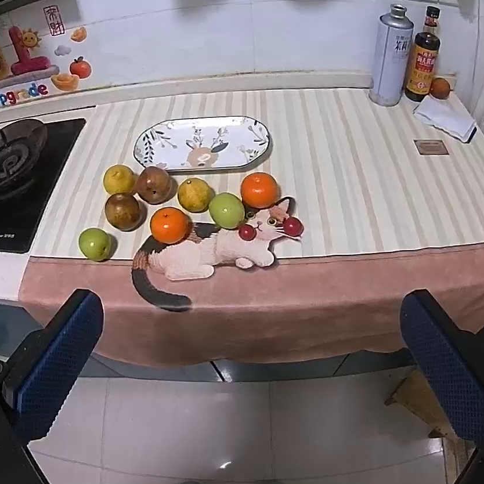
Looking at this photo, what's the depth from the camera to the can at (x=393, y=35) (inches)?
26.9 inches
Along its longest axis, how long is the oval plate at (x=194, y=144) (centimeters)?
28.5 centimeters
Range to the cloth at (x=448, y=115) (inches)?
30.1 inches
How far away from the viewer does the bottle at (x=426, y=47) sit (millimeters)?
717 millimeters
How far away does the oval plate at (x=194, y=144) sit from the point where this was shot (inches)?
29.4 inches
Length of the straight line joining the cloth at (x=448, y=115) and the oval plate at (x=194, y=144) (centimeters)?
60.6 centimeters
